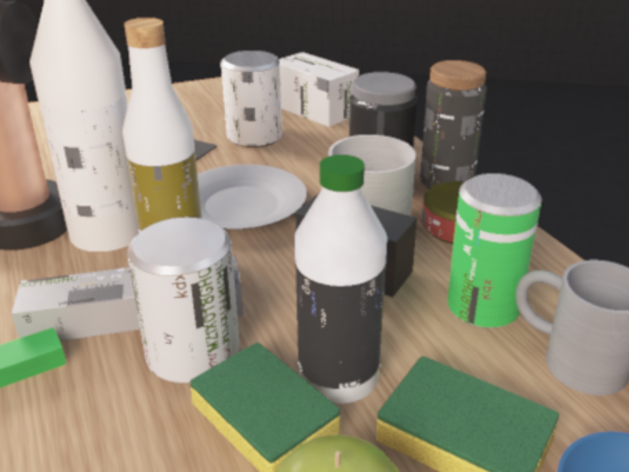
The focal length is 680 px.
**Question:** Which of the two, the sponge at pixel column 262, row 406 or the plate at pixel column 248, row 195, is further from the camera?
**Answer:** the plate

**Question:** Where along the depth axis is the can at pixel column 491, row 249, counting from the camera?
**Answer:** 53.7 cm

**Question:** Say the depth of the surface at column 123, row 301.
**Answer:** 57.3 cm

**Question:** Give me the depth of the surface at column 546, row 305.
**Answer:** 61.1 cm

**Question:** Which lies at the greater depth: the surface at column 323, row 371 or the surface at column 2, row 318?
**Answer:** the surface at column 2, row 318

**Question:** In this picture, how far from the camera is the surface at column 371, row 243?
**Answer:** 45.3 cm

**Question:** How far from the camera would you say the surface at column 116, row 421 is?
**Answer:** 50.7 cm

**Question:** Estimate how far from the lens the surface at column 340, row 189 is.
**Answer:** 43.7 cm

